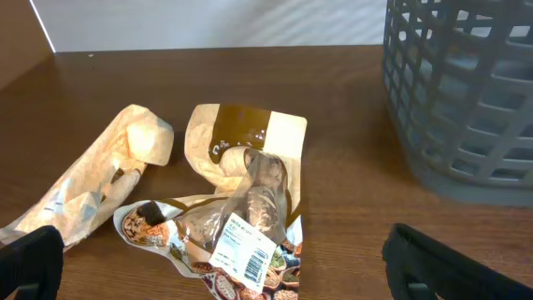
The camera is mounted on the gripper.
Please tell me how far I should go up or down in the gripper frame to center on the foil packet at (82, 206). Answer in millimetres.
Down by 85 millimetres
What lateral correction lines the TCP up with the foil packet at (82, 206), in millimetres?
Left by 121 millimetres
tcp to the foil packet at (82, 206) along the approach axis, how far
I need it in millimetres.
121 millimetres
